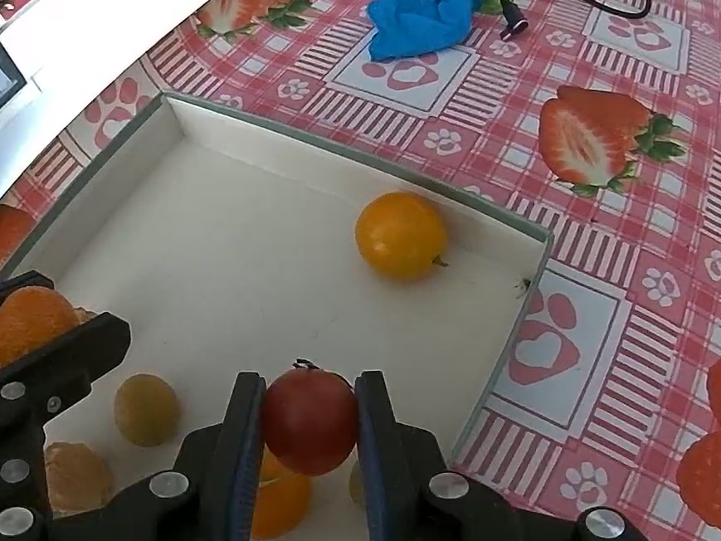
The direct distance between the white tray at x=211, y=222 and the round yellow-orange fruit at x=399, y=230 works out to 98 millimetres.
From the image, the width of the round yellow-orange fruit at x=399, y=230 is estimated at 34 millimetres.
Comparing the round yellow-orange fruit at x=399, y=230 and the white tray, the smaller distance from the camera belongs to the round yellow-orange fruit.
